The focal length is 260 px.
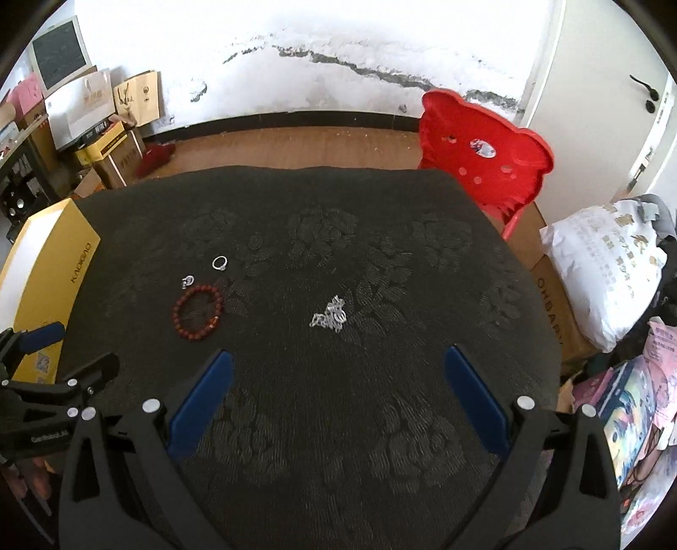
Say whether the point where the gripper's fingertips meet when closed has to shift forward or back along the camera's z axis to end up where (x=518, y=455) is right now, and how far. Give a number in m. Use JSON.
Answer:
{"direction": "back", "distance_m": 0.085}

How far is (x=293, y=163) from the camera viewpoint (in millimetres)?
1177

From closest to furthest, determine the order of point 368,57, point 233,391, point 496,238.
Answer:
point 233,391 → point 496,238 → point 368,57

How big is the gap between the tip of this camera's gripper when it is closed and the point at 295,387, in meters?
0.124

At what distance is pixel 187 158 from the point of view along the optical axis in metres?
1.235

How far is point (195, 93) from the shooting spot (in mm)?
1096

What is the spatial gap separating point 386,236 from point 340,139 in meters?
1.206

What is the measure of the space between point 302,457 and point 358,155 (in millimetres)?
1304

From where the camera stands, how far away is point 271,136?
1.320 metres

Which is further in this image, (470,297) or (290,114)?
(290,114)

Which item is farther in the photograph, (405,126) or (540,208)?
(405,126)

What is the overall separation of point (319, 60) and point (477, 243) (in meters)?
1.345

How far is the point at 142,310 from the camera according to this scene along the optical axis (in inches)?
10.02

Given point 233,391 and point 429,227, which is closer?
point 233,391

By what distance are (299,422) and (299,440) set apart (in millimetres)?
18

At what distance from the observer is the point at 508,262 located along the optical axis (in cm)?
31.3

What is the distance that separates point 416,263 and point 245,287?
0.201 metres

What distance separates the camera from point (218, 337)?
246 millimetres

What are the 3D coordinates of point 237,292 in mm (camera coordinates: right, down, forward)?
(-115, 17, 275)

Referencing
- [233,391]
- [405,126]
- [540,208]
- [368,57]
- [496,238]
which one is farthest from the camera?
[405,126]

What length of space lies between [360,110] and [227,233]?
1.362m

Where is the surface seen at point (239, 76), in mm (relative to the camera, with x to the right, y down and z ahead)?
(-572, -1137, 1061)

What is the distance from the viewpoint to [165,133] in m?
1.275

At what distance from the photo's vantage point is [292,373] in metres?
0.232

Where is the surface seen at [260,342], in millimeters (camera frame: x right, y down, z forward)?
(-80, 66, 247)

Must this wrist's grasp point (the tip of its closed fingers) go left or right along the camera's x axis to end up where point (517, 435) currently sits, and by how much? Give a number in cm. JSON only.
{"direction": "right", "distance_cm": 5.1}

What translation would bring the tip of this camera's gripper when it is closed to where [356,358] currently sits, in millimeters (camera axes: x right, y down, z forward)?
(15, 42, 113)
